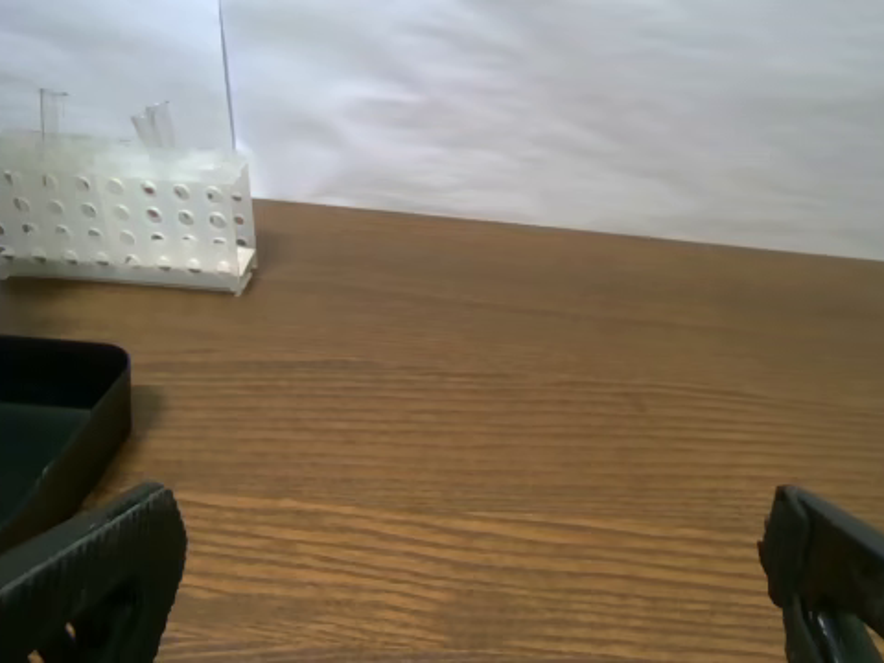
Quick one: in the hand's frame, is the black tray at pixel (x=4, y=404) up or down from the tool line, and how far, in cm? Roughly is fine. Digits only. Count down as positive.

12

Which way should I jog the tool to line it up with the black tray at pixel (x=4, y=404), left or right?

left

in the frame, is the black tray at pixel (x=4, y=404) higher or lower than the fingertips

higher

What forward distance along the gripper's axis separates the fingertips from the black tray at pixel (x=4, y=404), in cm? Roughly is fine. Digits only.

20

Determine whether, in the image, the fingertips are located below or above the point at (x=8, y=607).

above

